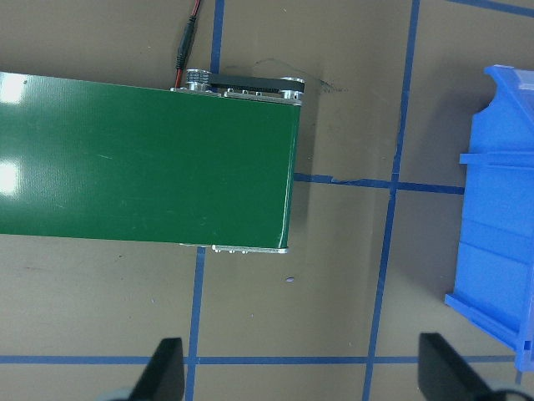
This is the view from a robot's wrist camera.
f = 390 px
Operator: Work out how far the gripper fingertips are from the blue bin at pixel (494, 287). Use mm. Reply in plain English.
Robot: Estimated at 387 millimeters.
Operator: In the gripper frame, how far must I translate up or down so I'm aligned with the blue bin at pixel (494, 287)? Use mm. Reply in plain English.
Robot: You'd move 71 millimeters down.
